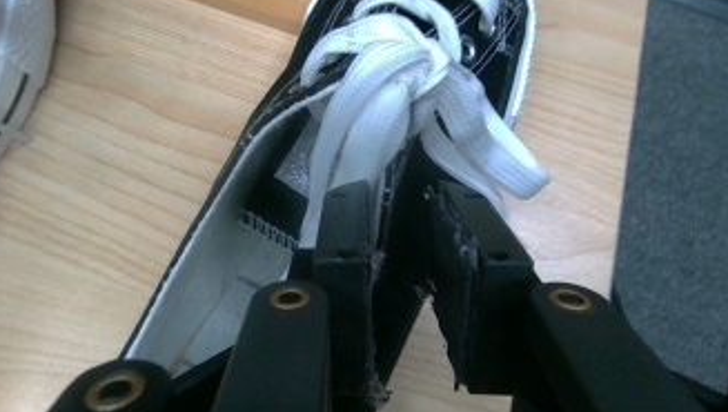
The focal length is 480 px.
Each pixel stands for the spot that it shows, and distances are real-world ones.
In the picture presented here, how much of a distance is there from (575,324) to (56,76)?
21.4 centimetres

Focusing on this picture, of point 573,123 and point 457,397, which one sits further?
point 573,123

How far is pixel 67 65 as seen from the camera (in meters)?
0.198

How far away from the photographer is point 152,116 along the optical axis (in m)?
0.193

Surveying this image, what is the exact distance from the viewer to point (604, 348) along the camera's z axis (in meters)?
0.063

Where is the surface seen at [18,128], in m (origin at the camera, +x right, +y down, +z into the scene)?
(-0.135, -0.030, 0.184)

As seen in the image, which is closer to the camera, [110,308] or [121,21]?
[110,308]

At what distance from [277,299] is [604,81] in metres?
0.208

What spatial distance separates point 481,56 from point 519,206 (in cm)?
6.5

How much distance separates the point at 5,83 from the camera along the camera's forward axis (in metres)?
0.171

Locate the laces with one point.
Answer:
(406, 103)

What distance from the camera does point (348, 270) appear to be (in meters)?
0.078

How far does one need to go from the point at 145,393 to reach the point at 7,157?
0.170 m

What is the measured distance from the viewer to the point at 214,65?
205mm

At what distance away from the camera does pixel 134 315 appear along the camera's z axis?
0.165 metres

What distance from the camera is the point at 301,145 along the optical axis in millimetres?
150

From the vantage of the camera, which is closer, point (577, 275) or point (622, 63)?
point (577, 275)

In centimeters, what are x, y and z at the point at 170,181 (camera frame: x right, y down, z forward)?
(-7.5, -0.9, 18.4)
